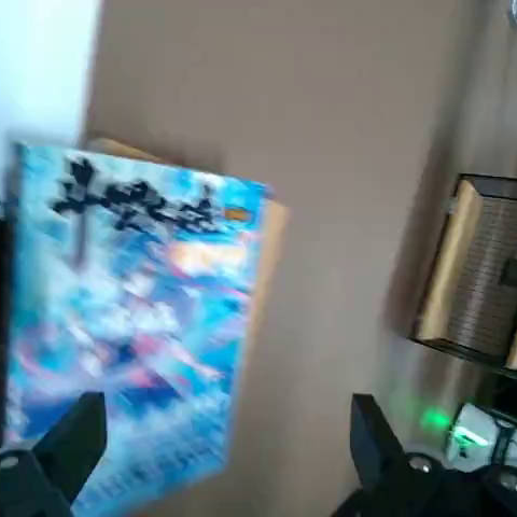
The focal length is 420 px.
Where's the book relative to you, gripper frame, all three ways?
left: 5.9 centimetres, then up: 0.7 centimetres, then forward: 7.8 centimetres
